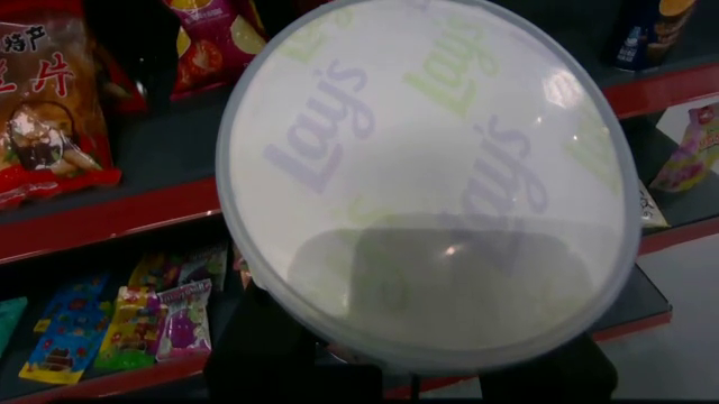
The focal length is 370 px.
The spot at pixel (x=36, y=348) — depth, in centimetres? about 74.5 centimetres
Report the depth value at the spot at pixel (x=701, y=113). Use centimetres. about 68.9 centimetres
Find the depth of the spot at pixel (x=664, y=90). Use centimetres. about 41.1 centimetres
